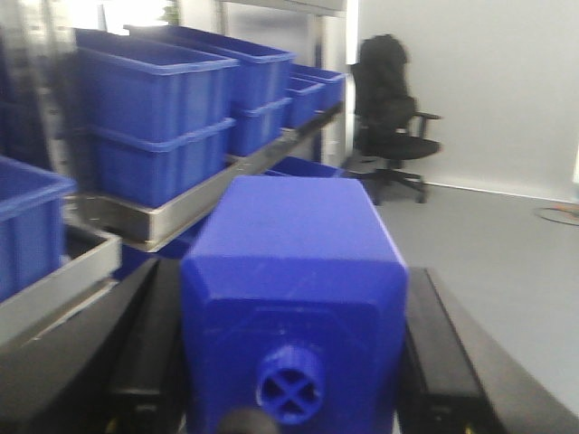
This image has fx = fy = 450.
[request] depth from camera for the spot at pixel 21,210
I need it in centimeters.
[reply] 66.3
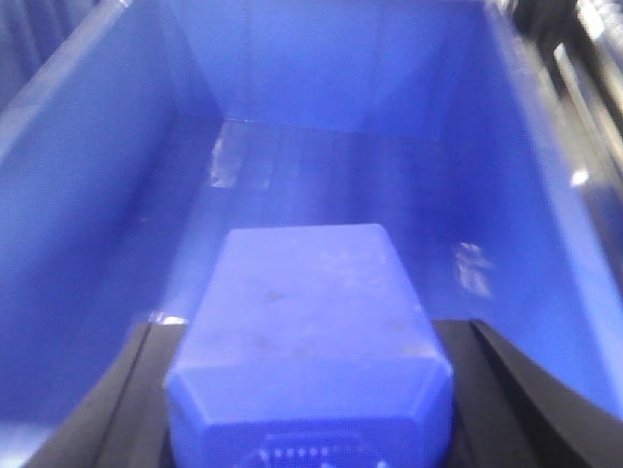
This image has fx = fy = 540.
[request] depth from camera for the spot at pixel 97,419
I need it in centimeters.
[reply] 8.1
